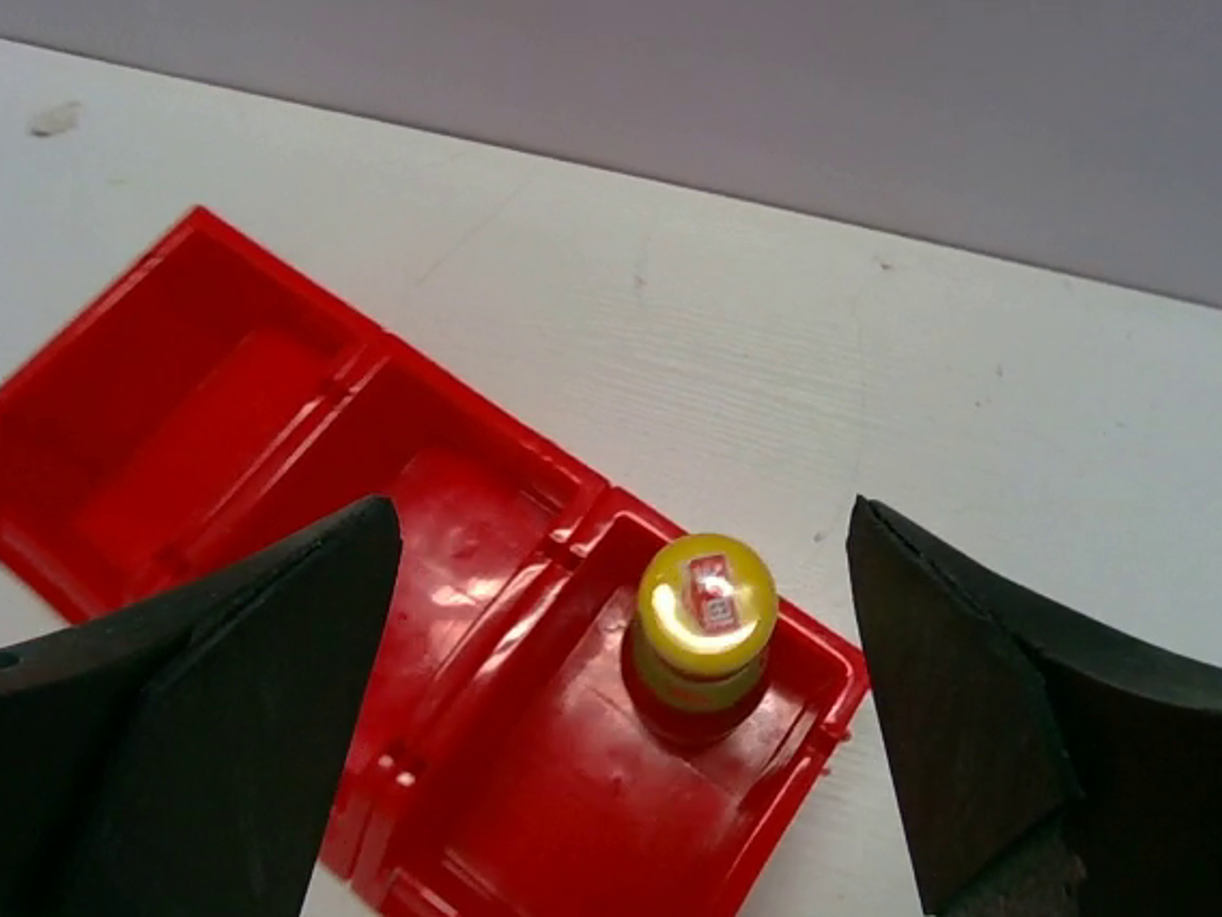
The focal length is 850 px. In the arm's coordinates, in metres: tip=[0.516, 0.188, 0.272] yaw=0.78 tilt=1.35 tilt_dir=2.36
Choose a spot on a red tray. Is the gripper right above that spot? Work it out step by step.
Red tray: pixel (218, 403)
Spot straight below the gripper: (638, 600)
Gap right in the image: about -0.228 m
Gap up in the image: about 0.147 m
Image right, in the arm's axes = (cos(yaw), sin(yaw)) = (cos(0.78), sin(0.78)) = (0.711, 0.703)
Image up, in the arm's axes = (-sin(yaw), cos(yaw)) = (-0.703, 0.711)
Move = gap right * image right + gap up * image up = -0.228 * (0.711, 0.703) + 0.147 * (-0.703, 0.711) = (-0.265, -0.056) m
New position = tip + move = (0.516, 0.188) + (-0.265, -0.056) = (0.251, 0.132) m
Length of the move = sqrt((-0.265)^2 + (-0.056)^2) = 0.271 m
Lined up (within 0.02 m)? 0.271 >= 0.02, so no
